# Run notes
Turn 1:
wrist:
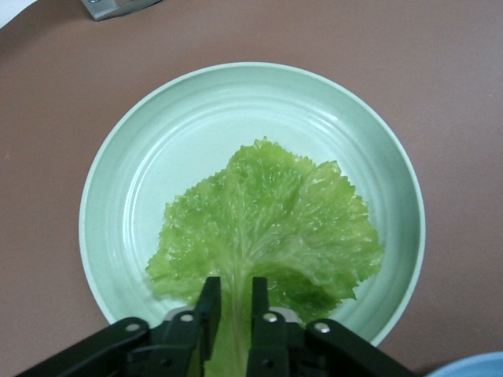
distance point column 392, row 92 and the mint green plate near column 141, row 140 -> approximately 18.9cm
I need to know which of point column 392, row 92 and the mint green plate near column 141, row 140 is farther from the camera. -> point column 392, row 92
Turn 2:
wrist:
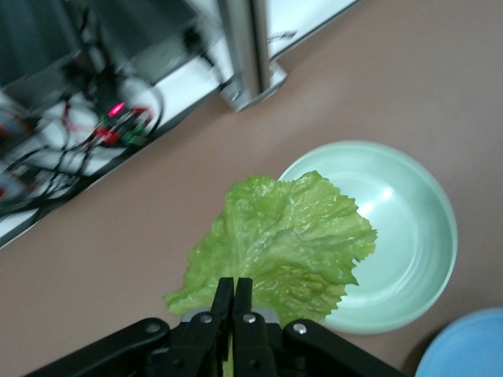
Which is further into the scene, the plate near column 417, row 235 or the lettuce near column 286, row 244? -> the plate
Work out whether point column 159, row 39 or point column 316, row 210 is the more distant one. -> point column 159, row 39
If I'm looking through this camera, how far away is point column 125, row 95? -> approximately 43.0cm
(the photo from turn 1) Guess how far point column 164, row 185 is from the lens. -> approximately 19.5cm
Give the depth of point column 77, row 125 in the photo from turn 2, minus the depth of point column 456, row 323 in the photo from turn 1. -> 24.5cm
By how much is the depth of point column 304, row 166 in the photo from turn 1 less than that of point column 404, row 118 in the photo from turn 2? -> 19.0cm
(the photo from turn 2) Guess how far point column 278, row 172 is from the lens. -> approximately 37.4cm
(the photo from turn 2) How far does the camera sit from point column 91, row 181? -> approximately 39.7cm
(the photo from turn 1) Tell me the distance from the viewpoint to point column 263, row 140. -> approximately 19.5cm
